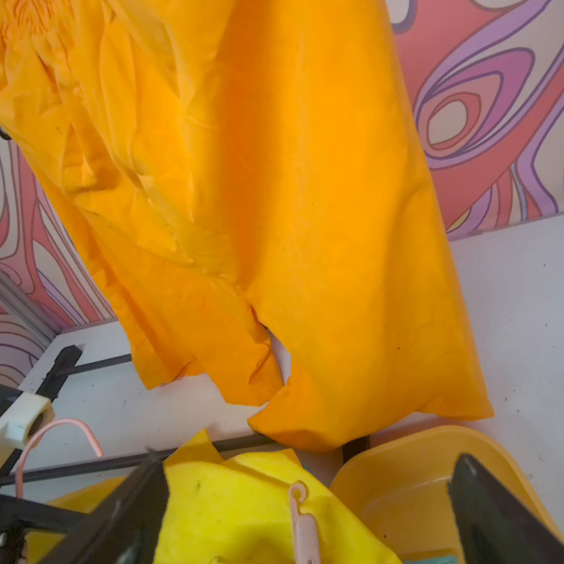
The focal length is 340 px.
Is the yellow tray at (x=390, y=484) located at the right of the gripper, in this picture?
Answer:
yes
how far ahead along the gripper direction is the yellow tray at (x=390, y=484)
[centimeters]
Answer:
15.5
